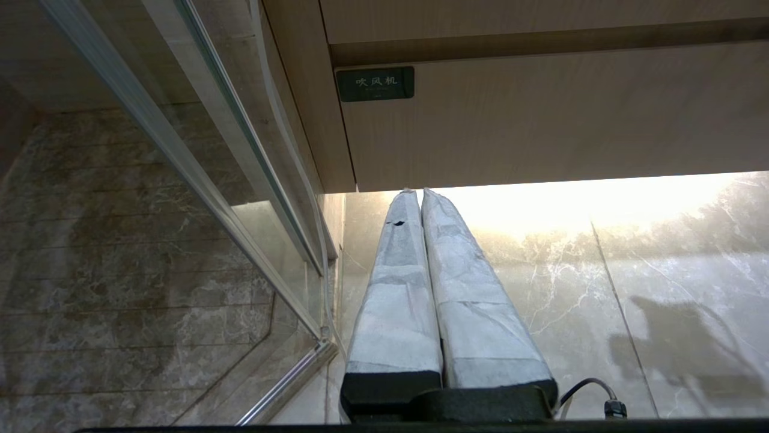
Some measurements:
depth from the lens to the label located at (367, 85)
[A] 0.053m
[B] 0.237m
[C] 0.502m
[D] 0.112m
[C]

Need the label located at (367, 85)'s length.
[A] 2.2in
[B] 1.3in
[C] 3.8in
[C]

